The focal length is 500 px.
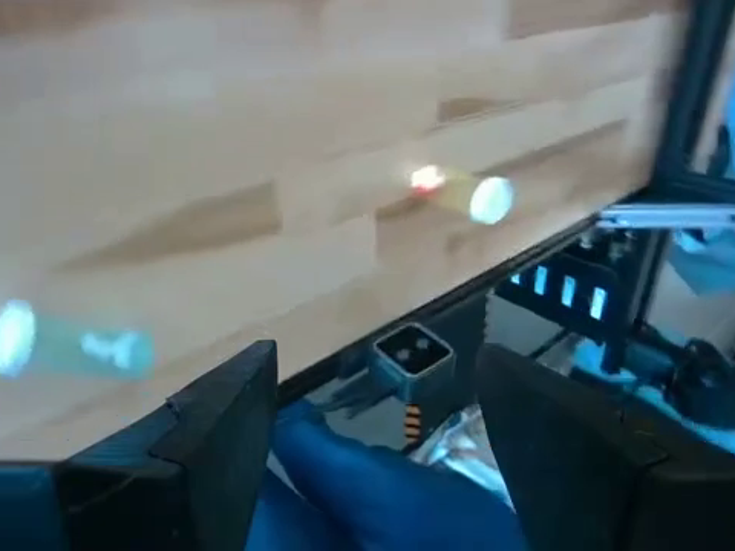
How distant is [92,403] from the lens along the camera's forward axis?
0.236 m

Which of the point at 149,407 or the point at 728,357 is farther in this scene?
the point at 728,357

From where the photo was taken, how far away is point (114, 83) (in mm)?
194

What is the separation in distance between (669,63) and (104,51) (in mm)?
546

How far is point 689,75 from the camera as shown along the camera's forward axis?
52.8 cm

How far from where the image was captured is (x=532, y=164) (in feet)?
1.376

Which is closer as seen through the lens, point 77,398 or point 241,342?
point 77,398

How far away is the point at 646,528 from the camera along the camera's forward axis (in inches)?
2.33

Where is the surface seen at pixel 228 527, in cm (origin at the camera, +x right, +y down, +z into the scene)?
(-2.1, 3.8, 7.3)

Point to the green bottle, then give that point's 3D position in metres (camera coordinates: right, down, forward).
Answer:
(71, 345), at (-0.136, 0.032, 0.220)

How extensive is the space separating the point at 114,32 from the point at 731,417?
73.7cm

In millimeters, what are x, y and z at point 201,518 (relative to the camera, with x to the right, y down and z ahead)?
(-21, 31, 61)

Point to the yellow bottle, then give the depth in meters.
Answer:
(470, 195), 0.289 meters

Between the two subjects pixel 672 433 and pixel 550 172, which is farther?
pixel 550 172

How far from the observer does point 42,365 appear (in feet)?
0.702

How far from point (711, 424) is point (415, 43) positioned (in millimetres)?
612

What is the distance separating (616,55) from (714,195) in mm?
213

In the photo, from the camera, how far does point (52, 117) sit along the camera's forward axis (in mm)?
184

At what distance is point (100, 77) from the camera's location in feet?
0.623
